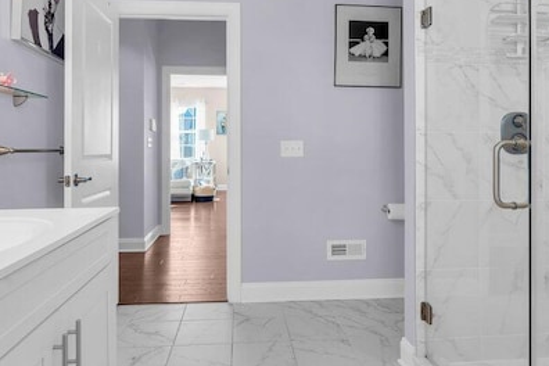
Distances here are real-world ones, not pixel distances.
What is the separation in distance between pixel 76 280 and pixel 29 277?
26cm

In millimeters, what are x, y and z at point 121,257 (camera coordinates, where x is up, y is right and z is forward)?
(-672, -1421, 3847)

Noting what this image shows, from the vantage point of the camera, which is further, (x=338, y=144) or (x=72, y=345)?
(x=338, y=144)

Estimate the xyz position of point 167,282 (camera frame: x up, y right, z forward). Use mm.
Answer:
(-757, -835, 3241)

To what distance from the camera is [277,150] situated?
2.81 m

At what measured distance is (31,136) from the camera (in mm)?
1932

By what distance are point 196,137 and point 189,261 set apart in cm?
607

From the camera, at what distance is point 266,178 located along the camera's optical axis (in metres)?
2.82

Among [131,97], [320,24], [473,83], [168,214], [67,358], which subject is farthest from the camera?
[168,214]

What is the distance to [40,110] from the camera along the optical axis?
79.5 inches

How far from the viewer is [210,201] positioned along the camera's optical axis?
810 centimetres

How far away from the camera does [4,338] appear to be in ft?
2.65

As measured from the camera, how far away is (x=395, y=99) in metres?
2.87

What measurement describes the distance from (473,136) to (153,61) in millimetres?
3612

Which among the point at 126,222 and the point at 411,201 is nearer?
the point at 411,201

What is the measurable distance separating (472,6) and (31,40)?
1.97 metres

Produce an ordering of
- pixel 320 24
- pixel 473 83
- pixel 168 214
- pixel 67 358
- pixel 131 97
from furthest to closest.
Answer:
pixel 168 214, pixel 131 97, pixel 320 24, pixel 473 83, pixel 67 358

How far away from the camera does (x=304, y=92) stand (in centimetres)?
279

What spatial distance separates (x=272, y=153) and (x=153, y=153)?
212cm

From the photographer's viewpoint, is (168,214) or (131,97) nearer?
(131,97)

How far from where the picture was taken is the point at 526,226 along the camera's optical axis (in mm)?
1395

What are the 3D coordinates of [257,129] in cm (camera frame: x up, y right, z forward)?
(38, -12, 277)

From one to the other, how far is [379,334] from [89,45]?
230cm
